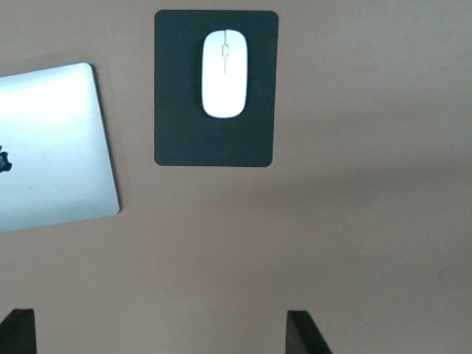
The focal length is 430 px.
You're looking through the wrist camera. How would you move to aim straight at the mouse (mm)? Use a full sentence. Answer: Pointing the fingers straight at the mouse calls for a shift of 57 millimeters right and 163 millimeters up.
